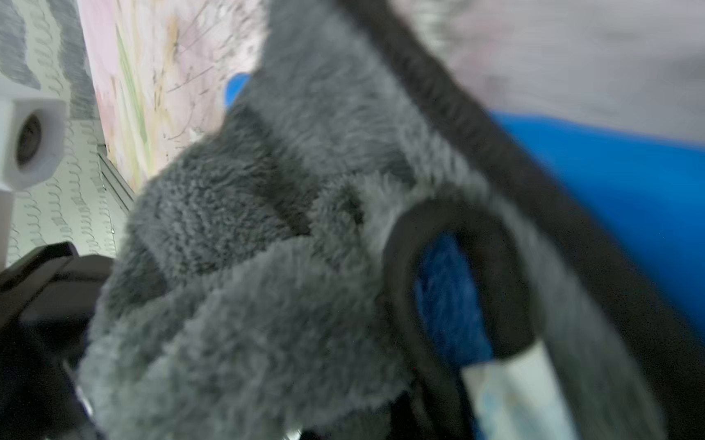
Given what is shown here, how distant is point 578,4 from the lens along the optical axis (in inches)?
2.44

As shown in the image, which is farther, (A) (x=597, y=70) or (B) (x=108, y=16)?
(B) (x=108, y=16)

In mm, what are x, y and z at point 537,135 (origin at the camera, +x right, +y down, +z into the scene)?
(46, -20, 68)

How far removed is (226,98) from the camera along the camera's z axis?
6.39 inches

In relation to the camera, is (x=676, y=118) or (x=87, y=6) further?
(x=87, y=6)

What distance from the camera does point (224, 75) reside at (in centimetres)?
15.9

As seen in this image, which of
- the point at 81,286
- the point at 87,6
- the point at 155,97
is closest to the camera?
the point at 81,286

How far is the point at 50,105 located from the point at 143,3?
0.17 metres

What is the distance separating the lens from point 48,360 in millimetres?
98

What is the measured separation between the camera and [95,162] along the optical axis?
446 mm

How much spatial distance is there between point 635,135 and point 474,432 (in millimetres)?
74

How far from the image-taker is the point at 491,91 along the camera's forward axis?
0.247 ft

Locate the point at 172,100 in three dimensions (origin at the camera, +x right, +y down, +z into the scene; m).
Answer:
(-0.139, -0.087, 0.213)

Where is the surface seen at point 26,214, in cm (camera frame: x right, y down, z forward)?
(-50.3, -0.8, 42.5)

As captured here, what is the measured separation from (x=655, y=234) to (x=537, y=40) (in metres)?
0.05

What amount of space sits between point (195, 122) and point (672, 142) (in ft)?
0.76

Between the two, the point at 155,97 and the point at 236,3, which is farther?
the point at 155,97

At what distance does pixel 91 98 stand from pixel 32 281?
0.43 m

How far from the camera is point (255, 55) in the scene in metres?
0.14

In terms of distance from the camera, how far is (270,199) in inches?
2.93

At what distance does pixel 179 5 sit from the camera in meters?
0.18

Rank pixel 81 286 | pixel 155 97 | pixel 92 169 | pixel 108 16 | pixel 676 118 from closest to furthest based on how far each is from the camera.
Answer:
pixel 676 118
pixel 81 286
pixel 155 97
pixel 108 16
pixel 92 169

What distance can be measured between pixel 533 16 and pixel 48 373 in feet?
0.61
